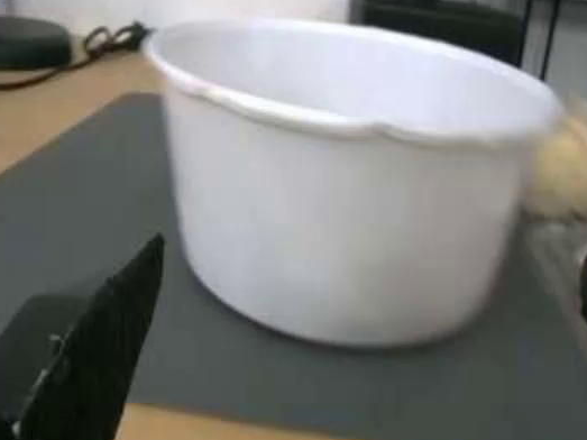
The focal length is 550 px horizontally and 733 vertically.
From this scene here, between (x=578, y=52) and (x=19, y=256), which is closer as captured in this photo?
(x=19, y=256)

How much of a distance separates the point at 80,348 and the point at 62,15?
0.885 metres

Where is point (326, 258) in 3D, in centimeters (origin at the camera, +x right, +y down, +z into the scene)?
(1.5, 1.3, 24.7)

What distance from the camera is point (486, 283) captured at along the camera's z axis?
289 mm

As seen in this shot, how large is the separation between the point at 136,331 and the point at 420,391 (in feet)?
0.545

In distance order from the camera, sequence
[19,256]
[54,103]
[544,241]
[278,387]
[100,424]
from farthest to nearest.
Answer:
1. [54,103]
2. [544,241]
3. [19,256]
4. [278,387]
5. [100,424]

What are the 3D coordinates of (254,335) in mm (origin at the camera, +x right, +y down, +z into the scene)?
(-19, 43, 273)

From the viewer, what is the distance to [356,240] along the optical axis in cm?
24.2

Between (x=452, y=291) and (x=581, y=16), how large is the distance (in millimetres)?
2990

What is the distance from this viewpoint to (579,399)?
250 mm

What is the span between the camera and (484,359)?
0.271m

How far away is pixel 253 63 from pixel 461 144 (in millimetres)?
218

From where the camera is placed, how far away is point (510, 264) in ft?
1.168

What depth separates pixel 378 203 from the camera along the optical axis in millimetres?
233

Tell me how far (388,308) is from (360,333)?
17mm

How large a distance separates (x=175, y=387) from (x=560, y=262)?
0.265 m

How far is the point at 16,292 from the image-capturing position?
11.35 inches

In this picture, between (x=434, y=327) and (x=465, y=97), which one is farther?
(x=465, y=97)

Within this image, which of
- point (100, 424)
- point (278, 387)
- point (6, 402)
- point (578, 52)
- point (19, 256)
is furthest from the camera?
point (578, 52)

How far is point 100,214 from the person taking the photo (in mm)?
366

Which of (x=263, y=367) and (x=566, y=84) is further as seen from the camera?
(x=566, y=84)

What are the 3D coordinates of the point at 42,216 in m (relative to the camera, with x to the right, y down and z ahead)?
(-0.160, -0.001, 0.360)

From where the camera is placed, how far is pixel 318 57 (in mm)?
415
